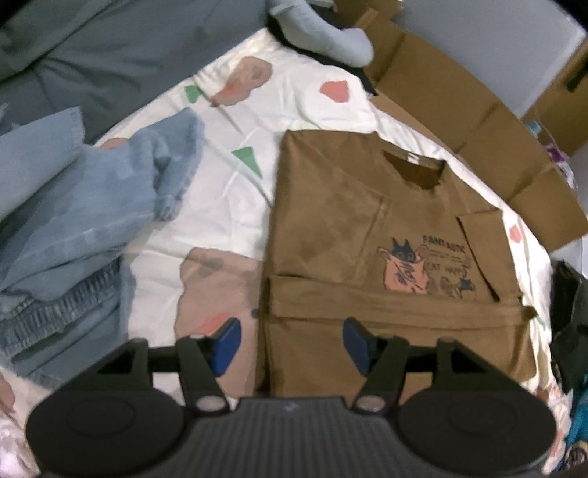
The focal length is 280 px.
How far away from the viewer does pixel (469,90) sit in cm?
47.1 cm

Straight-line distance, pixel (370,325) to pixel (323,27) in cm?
54.8 cm

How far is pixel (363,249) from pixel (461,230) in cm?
24.7 cm

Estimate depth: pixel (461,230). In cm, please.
45.1 cm

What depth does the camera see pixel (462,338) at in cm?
35.1 cm

